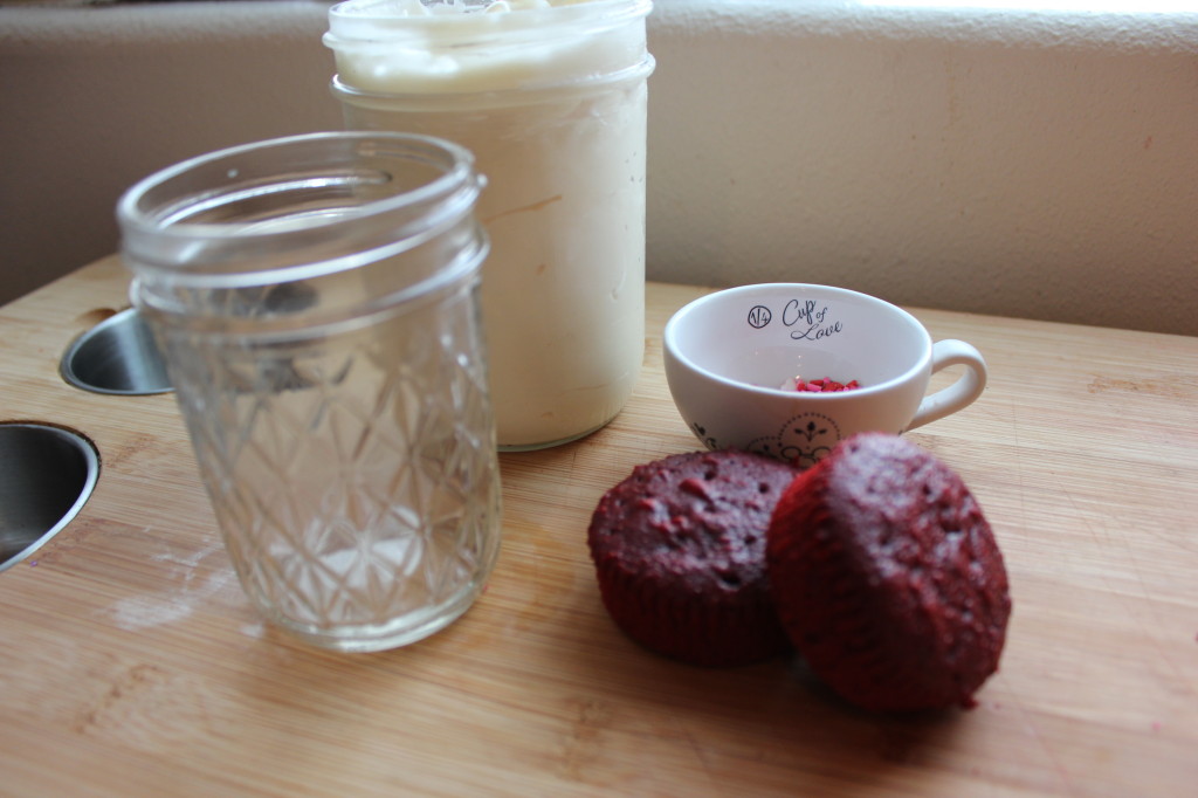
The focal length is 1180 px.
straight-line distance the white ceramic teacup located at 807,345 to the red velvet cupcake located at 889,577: 112mm.
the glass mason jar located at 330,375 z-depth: 229mm.
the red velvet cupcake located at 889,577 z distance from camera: 218mm.
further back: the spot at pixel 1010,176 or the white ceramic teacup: The spot at pixel 1010,176.
